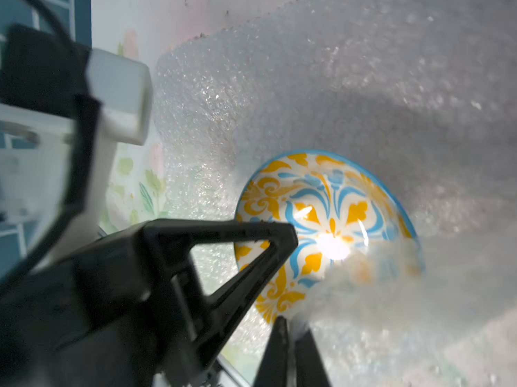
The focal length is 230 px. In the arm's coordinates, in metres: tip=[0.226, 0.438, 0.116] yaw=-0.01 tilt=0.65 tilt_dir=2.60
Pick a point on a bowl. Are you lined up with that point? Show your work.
Bowl: pixel (310, 189)
Spot straight below the gripper: (350, 249)
Error right in the picture ≈ -0.024 m
Error up in the picture ≈ 0.040 m
Picture right, in the arm's axes = (cos(yaw), sin(yaw)) = (cos(-0.01), sin(-0.01)) = (1.000, -0.010)
Picture up, in the arm's axes = (-sin(yaw), cos(yaw)) = (0.010, 1.000)
Move = error right · picture right + error up · picture up = -0.024 · (1.000, -0.010) + 0.040 · (0.010, 1.000) = (-0.024, 0.040) m
Target = tip + move = (0.226, 0.438) + (-0.024, 0.040) = (0.202, 0.478) m
Length of the move = √((-0.024)² + 0.040²) = 0.047 m
Lined up (within 0.02 m)? 0.047 ≥ 0.02, so no
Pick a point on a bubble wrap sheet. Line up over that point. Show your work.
Bubble wrap sheet: pixel (447, 80)
Spot straight below the gripper: (350, 249)
Error right in the picture ≈ 0.048 m
Error up in the picture ≈ 0.103 m
Picture right, in the arm's axes = (cos(yaw), sin(yaw)) = (cos(-0.01), sin(-0.01)) = (1.000, -0.010)
Picture up, in the arm's axes = (-sin(yaw), cos(yaw)) = (0.010, 1.000)
Move = error right · picture right + error up · picture up = 0.048 · (1.000, -0.010) + 0.103 · (0.010, 1.000) = (0.049, 0.103) m
Target = tip + move = (0.226, 0.438) + (0.049, 0.103) = (0.275, 0.541) m
Length of the move = √(0.049² + 0.103²) = 0.114 m
Lined up to begin with (within 0.02 m)? 0.114 ≥ 0.02, so no
